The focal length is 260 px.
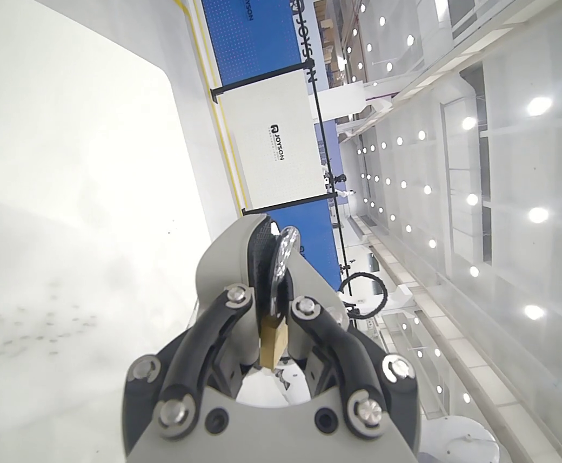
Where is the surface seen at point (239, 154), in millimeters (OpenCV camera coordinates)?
(-458, -859, 2893)

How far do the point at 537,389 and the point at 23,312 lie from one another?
20.953 feet

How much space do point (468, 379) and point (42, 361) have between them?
6783 millimetres

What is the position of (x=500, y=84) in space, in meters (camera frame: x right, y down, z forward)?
(3.341, -2.246, 3.792)

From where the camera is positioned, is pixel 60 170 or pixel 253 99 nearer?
pixel 60 170

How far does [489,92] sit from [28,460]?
5757 millimetres

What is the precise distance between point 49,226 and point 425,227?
7.194 metres

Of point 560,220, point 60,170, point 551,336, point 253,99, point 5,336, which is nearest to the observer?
point 5,336

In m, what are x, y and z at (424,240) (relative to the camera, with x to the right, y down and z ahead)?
(3.582, 0.221, 6.414)

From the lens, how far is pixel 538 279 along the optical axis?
374.5cm

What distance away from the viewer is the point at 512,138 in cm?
380.1

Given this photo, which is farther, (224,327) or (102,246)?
(102,246)

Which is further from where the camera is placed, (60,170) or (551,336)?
(551,336)

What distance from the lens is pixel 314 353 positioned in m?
0.083

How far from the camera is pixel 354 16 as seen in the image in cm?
647.6

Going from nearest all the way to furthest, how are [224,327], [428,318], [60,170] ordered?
[224,327], [60,170], [428,318]

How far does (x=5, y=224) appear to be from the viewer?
220mm

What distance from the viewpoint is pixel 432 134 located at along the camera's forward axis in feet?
18.027

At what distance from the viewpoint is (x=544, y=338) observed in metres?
3.730

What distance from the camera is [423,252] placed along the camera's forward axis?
21.487ft

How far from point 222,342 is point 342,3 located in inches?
348.75

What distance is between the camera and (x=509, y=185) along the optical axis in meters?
3.998

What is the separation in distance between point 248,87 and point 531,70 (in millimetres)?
3817
